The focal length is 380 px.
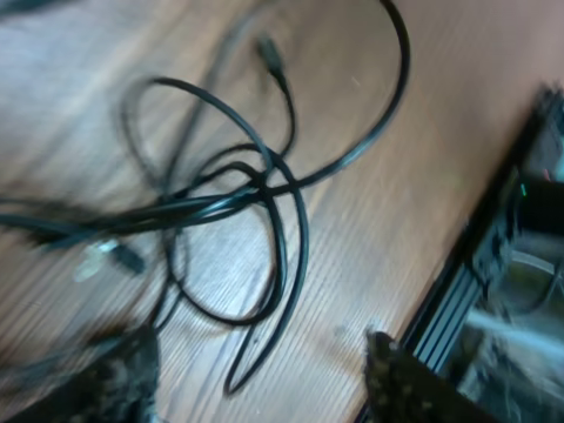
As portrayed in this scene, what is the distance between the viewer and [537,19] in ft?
1.43

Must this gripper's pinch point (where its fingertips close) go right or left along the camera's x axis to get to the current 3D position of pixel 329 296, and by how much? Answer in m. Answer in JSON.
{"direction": "right", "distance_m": 0.045}

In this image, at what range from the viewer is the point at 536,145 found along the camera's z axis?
0.44 meters

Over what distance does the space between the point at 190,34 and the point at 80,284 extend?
0.16 m

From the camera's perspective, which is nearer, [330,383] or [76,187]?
[76,187]

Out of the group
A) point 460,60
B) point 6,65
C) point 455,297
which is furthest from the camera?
point 455,297

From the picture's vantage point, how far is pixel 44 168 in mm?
194

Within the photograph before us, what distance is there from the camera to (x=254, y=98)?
0.839ft

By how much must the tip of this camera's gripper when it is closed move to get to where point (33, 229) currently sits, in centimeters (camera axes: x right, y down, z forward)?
(-12.7, -2.4, 10.1)

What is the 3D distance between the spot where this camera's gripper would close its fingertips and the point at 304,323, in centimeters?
23.5

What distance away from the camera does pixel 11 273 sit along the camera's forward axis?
0.19 meters

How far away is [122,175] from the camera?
8.56 inches

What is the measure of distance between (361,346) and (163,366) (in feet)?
0.64

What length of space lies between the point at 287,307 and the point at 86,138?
19.1cm

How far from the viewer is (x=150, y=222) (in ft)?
0.76

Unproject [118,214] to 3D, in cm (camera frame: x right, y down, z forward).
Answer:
(-9.6, 0.2, 22.0)

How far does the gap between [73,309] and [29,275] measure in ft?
0.10

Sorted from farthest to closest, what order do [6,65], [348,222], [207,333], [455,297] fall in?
1. [455,297]
2. [348,222]
3. [207,333]
4. [6,65]

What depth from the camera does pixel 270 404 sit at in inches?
12.47

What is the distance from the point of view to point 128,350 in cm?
7.5

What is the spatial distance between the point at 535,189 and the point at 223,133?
1.103 feet

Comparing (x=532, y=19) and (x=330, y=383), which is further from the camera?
(x=532, y=19)

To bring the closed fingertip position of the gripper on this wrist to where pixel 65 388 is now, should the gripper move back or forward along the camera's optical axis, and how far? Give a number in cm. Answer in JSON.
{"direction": "back", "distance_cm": 3.4}

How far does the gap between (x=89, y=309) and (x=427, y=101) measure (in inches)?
12.74

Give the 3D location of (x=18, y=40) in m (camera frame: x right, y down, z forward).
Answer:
(-0.128, -0.083, 0.178)

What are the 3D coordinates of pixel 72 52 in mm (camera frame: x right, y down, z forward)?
(-109, -82, 192)
